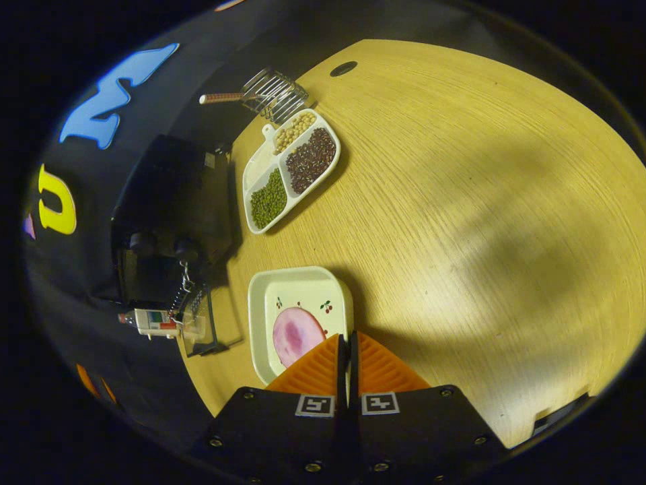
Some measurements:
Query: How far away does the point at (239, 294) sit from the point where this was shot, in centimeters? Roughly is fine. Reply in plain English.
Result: Somewhere near 29 cm.
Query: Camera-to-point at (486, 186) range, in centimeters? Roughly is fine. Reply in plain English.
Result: Close to 11 cm.
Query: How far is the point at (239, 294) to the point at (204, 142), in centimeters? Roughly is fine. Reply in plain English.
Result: roughly 41 cm
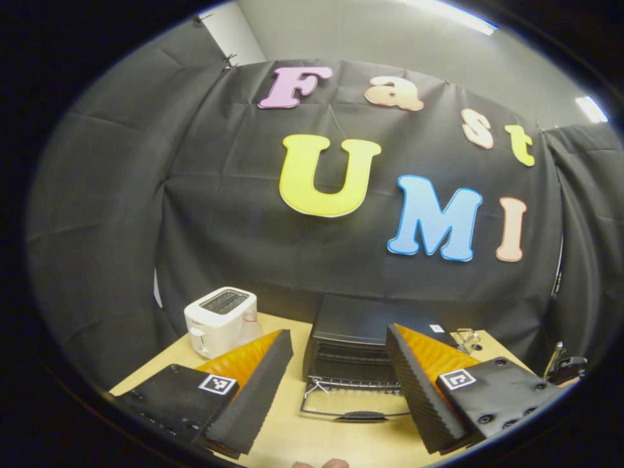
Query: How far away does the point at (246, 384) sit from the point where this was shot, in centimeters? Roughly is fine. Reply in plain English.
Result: Somewhere near 7 cm.
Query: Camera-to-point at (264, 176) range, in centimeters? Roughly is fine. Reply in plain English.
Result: Close to 73 cm.
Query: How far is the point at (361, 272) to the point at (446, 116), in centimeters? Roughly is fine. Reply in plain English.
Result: roughly 87 cm
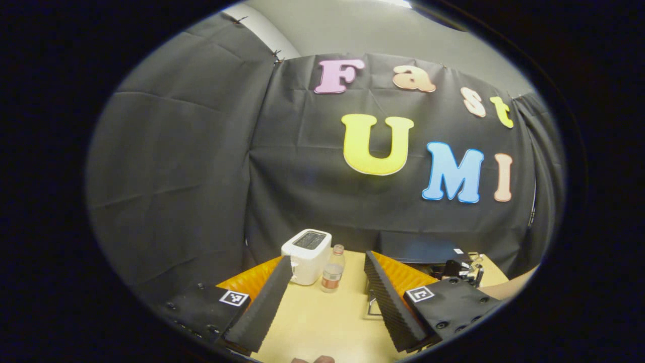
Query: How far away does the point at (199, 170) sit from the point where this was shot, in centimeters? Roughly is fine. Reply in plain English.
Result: Somewhere near 51 cm.
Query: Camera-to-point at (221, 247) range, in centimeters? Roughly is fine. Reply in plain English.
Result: Close to 63 cm.
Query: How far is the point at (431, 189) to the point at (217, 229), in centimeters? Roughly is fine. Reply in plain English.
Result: roughly 104 cm
